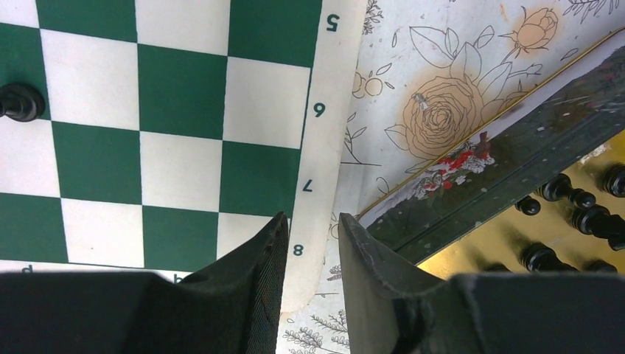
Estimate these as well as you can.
Prompt: In order to align with the small black pawn @ column 22, row 103, should the arm translate left or right?
Response: left

Prompt: In order to align with the board @ column 183, row 143, should the arm translate left or right?
Response: left

Prompt: By how much should the gripper move forward to bring its tips level with the small black pawn @ column 22, row 103 in inches? Leave out the unit.
Response: 1.0

Prompt: How far ahead of your fingertips is the board @ column 183, row 143, counting only the way the gripper faces in inches? Leave out the unit.
Response: 1.0

